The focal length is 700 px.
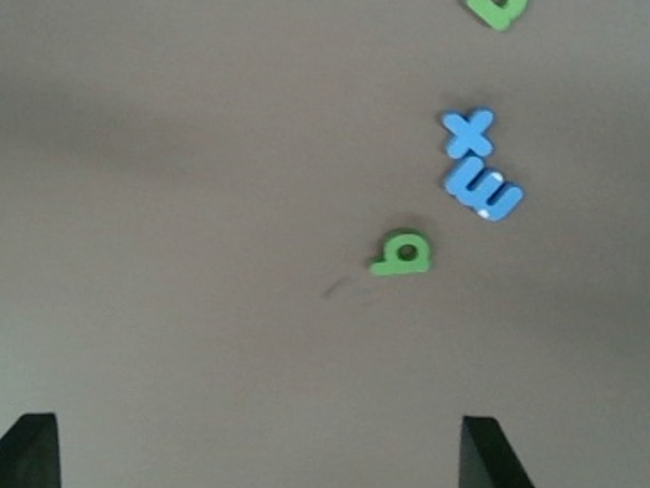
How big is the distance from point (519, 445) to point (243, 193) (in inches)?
9.40

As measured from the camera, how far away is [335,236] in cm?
39.3

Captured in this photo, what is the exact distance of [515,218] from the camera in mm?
384

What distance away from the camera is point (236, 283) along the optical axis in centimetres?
41.0

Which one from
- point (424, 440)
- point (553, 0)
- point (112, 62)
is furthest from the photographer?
point (424, 440)

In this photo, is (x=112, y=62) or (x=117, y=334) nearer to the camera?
(x=112, y=62)

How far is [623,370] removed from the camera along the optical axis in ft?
1.40

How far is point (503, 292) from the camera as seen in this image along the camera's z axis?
405 mm

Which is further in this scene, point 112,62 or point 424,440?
point 424,440

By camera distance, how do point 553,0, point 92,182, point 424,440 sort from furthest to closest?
point 424,440, point 92,182, point 553,0

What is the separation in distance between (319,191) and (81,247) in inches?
5.66

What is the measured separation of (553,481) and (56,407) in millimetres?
326

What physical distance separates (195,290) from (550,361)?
21.5 centimetres

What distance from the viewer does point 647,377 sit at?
42.7 centimetres

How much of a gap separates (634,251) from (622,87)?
3.70 inches

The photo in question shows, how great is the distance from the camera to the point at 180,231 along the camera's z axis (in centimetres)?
39.6

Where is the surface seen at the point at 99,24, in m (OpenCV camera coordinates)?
(-0.115, -0.112, 0.345)

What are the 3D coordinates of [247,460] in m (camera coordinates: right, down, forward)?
(-0.051, 0.142, 0.470)

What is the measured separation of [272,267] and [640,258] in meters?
0.20

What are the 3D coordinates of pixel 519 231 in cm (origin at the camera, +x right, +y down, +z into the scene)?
(10.7, -0.7, 38.8)

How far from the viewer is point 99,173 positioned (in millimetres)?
382

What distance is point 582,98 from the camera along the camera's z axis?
353 millimetres

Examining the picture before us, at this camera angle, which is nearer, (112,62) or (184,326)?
(112,62)
